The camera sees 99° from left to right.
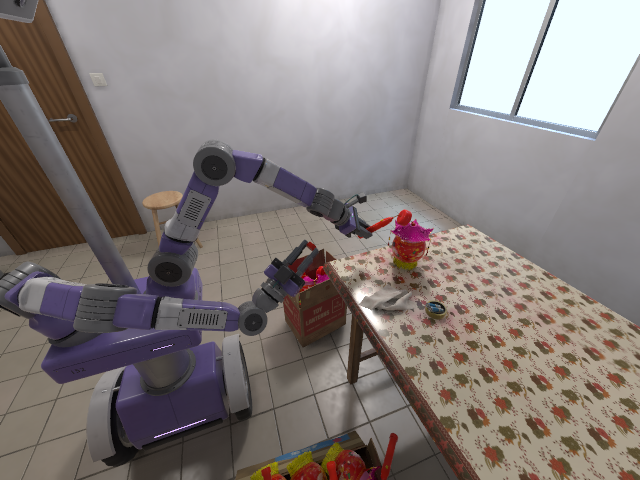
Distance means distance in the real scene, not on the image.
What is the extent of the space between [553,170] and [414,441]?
6.095 feet

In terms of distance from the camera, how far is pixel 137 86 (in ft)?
6.55

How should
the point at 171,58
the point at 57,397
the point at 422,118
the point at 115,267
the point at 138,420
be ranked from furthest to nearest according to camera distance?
the point at 422,118 → the point at 171,58 → the point at 57,397 → the point at 138,420 → the point at 115,267

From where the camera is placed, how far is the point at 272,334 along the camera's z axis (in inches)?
63.93

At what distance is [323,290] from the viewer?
1.39 m

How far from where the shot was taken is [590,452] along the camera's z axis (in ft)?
1.67

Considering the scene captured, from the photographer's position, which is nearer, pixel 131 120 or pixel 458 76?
pixel 131 120

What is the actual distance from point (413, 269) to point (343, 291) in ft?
0.88

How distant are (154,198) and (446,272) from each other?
2.19m

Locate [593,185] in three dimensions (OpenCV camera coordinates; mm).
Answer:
(1625, -324, 1610)

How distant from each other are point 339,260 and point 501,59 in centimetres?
220.3

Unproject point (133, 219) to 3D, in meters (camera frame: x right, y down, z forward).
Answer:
(-1.688, -0.186, 2.453)

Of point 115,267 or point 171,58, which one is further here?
point 171,58

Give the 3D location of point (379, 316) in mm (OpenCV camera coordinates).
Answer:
(171, 219, 777)

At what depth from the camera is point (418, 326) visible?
74.8 centimetres

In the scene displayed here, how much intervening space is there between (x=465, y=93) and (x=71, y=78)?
3026mm

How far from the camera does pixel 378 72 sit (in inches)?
98.70

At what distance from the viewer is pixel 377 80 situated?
254.2 centimetres

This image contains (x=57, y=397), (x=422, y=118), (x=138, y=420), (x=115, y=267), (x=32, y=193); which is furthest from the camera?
(x=422, y=118)

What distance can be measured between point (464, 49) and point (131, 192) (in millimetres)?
3074

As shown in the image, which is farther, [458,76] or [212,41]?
[458,76]

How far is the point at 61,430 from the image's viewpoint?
1.22m

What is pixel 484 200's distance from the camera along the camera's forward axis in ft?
7.67
